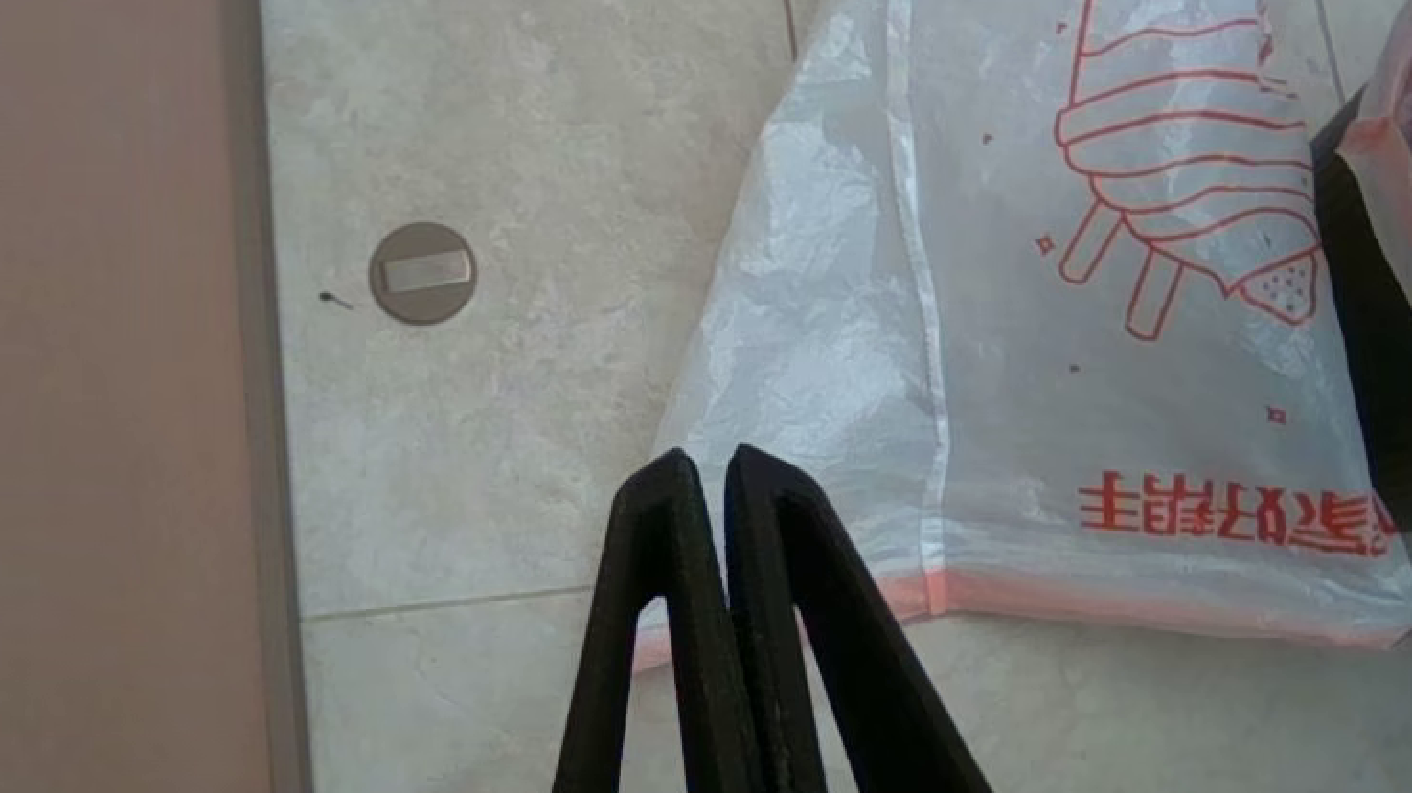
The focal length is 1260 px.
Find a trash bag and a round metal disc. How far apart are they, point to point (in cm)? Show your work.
Trash bag: pixel (1016, 336), depth ≈ 57.7 cm
Round metal disc: pixel (420, 259), depth ≈ 69.9 cm
Gap in the image plane ≈ 29.9 cm
Depth gap = 69.9 - 57.7 = 12.2 cm
Straight-line distance = sqrt(gap in the image plane^2 + depth gap^2) = sqrt(29.9^2 + 12.2^2) = 32.3 cm
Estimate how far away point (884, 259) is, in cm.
60.0
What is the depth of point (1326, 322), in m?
0.495
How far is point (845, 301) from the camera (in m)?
0.607
